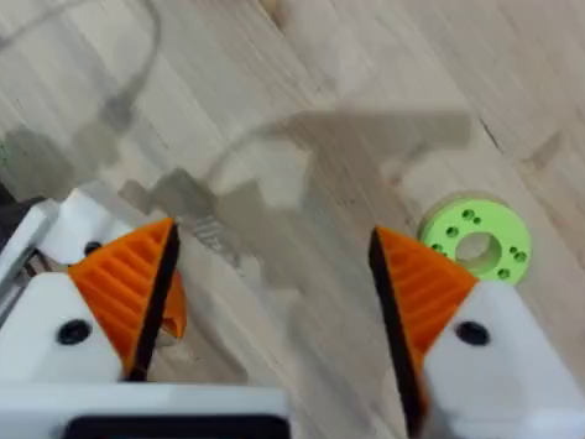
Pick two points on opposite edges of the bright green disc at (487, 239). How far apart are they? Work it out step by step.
Real size: about 8.7 cm
Opposite edges: (441, 210), (527, 264)
Size in the image = sqrt((527 - 441)^2 + (264 - 210)^2) = 102 px
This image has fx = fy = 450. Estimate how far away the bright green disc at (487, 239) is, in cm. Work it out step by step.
Depth = focal length * real size / size in the image = 450 * 8.7 / 102 = 38.4 cm
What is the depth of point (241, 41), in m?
0.382
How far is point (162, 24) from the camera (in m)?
0.385
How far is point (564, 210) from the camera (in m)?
0.385
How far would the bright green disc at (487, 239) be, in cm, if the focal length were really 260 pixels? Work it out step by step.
Depth = focal length * real size / size in the image = 260 * 8.7 / 102 = 22.2 cm
